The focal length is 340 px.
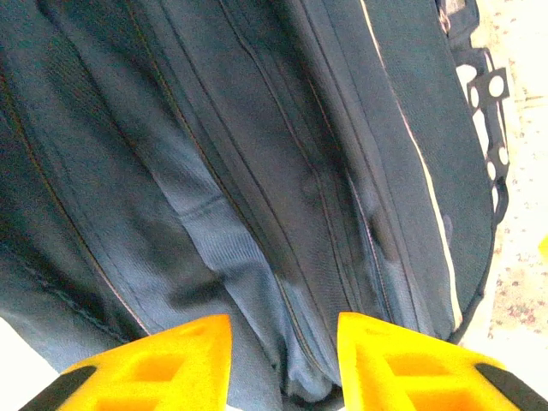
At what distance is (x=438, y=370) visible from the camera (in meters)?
0.066

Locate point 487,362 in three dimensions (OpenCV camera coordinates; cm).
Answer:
(4.1, 3.0, 6.4)

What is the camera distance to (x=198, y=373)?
65 millimetres

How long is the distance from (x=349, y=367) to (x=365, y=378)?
12mm

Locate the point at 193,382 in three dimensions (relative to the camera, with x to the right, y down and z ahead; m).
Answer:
(-0.015, 0.033, 0.062)

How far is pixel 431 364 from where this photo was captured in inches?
2.70

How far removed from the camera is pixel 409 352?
7.1 centimetres

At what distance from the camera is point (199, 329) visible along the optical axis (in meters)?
0.080

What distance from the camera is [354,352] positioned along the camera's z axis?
74 mm

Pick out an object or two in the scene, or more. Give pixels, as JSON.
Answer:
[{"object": "blue fabric", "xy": [258, 197]}]

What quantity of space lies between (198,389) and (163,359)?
1.1 centimetres

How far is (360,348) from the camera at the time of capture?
0.071 metres

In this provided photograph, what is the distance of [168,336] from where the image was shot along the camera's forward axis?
0.076 m
